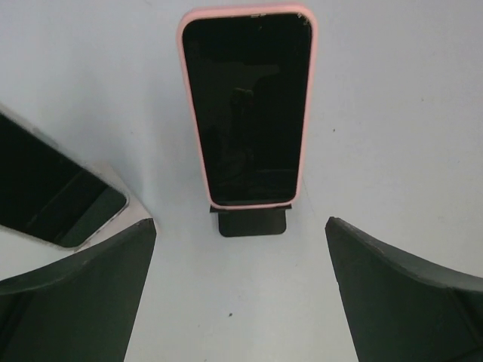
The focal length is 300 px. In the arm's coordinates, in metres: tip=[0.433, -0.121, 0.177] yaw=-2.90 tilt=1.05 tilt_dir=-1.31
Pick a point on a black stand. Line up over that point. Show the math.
Black stand: pixel (252, 222)
Spot straight below the gripper: (246, 226)
Gap right in the image: about 0.006 m
Gap up in the image: about 0.005 m
Image right, in the arm's axes = (cos(yaw), sin(yaw)) = (cos(-2.90), sin(-2.90)) = (-0.971, -0.239)
Image up, in the arm's axes = (-sin(yaw), cos(yaw)) = (0.239, -0.971)
Move = gap right * image right + gap up * image up = 0.006 * (-0.971, -0.239) + 0.005 * (0.239, -0.971) = (-0.005, -0.006) m
Target = tip + move = (0.433, -0.121) + (-0.005, -0.006) = (0.428, -0.127) m
Length of the move = sqrt((-0.005)^2 + (-0.006)^2) = 0.008 m
Already lined up (within 0.02 m)? 0.008 < 0.02, so yes
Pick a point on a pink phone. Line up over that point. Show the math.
Pink phone: pixel (247, 56)
Spot straight below the gripper: (246, 226)
Gap right in the image: about 0.004 m
Gap up in the image: about 0.089 m
Image right, in the arm's axes = (cos(yaw), sin(yaw)) = (cos(-2.90), sin(-2.90)) = (-0.971, -0.239)
Image up, in the arm's axes = (-sin(yaw), cos(yaw)) = (0.239, -0.971)
Move = gap right * image right + gap up * image up = 0.004 * (-0.971, -0.239) + 0.089 * (0.239, -0.971) = (0.017, -0.087) m
Target = tip + move = (0.433, -0.121) + (0.017, -0.087) = (0.450, -0.208) m
Length of the move = sqrt(0.017^2 + (-0.087)^2) = 0.089 m
Already lined up (within 0.02 m)? 0.089 >= 0.02, so no
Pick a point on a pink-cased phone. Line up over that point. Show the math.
Pink-cased phone: pixel (220, 11)
Spot straight below the gripper: (246, 226)
Gap right in the image: about -0.009 m
Gap up in the image: about 0.102 m
Image right, in the arm's axes = (cos(yaw), sin(yaw)) = (cos(-2.90), sin(-2.90)) = (-0.971, -0.239)
Image up, in the arm's axes = (-sin(yaw), cos(yaw)) = (0.239, -0.971)
Move = gap right * image right + gap up * image up = -0.009 * (-0.971, -0.239) + 0.102 * (0.239, -0.971) = (0.033, -0.097) m
Target = tip + move = (0.433, -0.121) + (0.033, -0.097) = (0.466, -0.218) m
Length of the move = sqrt(0.033^2 + (-0.097)^2) = 0.102 m
Already lined up (within 0.02 m)? 0.102 >= 0.02, so no
